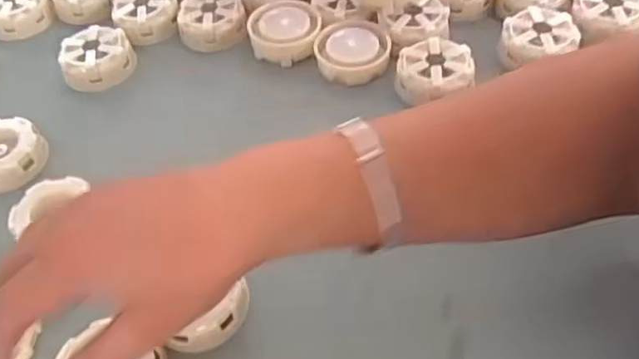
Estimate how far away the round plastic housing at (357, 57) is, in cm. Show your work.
Edge pixels: (313, 51), (391, 51)
True size ≈ 6.6 cm
Apparent size = 391 - 313 = 78 px
Focal length ≈ 620 px
Distance from the camera = focal length * true size / apparent size = 620 * 6.6 / 78 = 52.5 cm
